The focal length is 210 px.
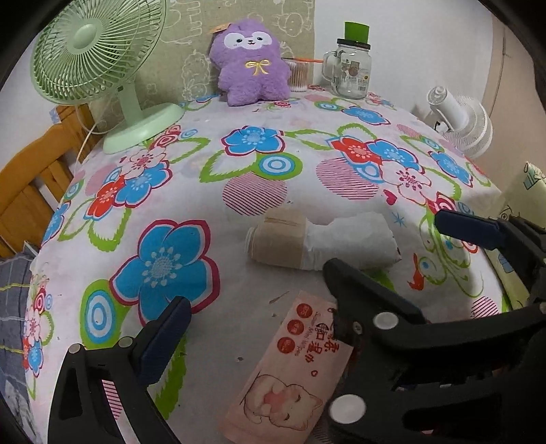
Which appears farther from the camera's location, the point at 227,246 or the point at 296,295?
the point at 227,246

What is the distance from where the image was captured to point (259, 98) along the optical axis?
327 mm

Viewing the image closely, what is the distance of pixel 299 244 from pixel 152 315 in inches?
3.97

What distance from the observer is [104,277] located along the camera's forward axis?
4.83 inches

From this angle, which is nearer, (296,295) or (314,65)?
(296,295)

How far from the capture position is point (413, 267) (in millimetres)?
125

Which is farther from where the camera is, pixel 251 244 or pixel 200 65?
pixel 200 65

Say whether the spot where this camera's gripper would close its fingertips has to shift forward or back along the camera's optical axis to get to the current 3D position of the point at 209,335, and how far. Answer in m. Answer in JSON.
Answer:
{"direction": "back", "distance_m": 0.027}

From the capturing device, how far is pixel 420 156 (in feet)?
0.72

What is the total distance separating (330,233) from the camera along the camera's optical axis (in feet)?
0.39

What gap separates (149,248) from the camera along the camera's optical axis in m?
0.14

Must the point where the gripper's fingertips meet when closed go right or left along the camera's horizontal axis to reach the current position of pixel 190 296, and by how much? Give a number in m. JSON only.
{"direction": "left", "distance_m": 0.051}

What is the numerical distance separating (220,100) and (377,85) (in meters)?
0.49

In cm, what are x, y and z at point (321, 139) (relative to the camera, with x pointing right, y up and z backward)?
(5.6, 11.9, -22.8)

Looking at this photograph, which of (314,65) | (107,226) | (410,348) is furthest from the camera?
(314,65)

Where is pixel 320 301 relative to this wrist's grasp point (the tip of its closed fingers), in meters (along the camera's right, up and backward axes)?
(0.026, -0.001, 0.015)

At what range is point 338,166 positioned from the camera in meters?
0.19

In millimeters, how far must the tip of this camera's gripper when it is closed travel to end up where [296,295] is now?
18

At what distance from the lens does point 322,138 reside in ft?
0.75

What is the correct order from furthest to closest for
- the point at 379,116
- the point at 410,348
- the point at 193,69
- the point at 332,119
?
the point at 193,69 → the point at 379,116 → the point at 332,119 → the point at 410,348

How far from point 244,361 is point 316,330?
4.2cm

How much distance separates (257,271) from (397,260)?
0.285ft

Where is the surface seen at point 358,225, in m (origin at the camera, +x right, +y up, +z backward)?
(0.051, 0.008, -0.122)

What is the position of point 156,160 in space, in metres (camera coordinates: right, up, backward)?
(-0.146, 0.096, -0.216)

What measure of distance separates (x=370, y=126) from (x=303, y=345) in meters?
0.31

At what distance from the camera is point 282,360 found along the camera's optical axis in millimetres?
95

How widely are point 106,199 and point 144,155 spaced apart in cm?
8.5
